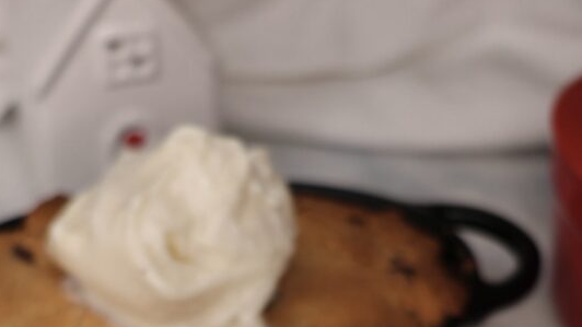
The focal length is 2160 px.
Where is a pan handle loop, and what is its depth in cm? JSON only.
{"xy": [509, 241], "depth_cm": 65.0}
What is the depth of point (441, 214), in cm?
66.7
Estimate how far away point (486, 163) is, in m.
0.778
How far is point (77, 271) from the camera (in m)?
0.617
